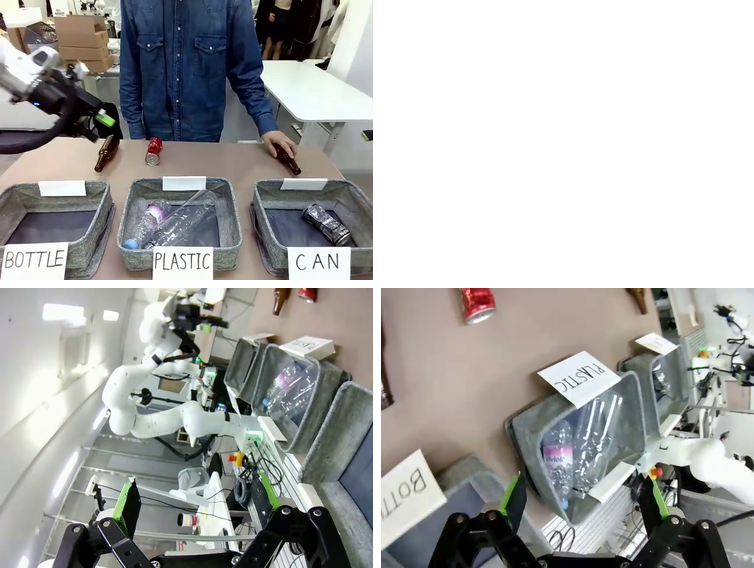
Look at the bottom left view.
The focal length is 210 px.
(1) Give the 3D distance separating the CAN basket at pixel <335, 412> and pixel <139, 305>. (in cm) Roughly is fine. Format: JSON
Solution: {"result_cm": 568}
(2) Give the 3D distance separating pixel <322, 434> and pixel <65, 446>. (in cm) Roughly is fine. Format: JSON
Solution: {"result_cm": 344}
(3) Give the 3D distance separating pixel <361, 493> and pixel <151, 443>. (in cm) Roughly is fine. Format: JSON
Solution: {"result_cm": 457}
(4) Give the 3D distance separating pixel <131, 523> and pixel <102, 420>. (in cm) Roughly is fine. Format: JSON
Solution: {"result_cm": 480}
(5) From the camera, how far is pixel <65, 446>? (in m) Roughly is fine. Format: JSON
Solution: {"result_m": 2.99}
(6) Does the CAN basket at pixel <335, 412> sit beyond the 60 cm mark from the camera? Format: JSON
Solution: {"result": false}
